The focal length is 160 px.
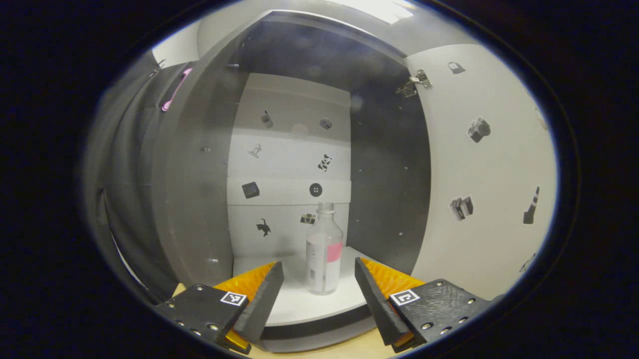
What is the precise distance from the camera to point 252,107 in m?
0.380

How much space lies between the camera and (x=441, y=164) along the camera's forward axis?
0.225m

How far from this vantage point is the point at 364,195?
0.449 m

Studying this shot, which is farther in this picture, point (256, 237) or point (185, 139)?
point (256, 237)

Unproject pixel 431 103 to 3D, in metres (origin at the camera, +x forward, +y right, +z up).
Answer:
(0.226, 0.229, 0.181)

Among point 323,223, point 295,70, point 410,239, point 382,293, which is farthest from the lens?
point 295,70

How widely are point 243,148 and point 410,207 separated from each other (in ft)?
1.420

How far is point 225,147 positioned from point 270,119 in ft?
0.563

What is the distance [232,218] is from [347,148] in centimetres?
42.7

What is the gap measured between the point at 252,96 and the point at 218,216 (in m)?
0.381

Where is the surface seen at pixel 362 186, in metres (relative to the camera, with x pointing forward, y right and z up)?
(0.459, 0.130, -0.015)

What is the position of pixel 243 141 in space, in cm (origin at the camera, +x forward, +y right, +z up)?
(37.5, -19.9, 12.0)

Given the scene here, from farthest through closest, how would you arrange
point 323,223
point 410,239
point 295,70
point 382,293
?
point 295,70 > point 410,239 > point 323,223 > point 382,293

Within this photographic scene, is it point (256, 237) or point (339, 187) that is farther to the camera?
point (339, 187)

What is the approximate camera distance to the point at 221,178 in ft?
0.917

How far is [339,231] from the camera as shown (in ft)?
0.820

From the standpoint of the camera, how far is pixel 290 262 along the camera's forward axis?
1.243ft

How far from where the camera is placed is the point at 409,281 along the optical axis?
0.084 metres

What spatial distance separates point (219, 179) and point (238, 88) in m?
0.243

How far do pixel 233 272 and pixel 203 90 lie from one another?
40.0 centimetres

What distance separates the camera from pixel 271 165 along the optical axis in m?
0.410

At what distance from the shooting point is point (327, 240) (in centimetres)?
23.4

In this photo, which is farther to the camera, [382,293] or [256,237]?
[256,237]
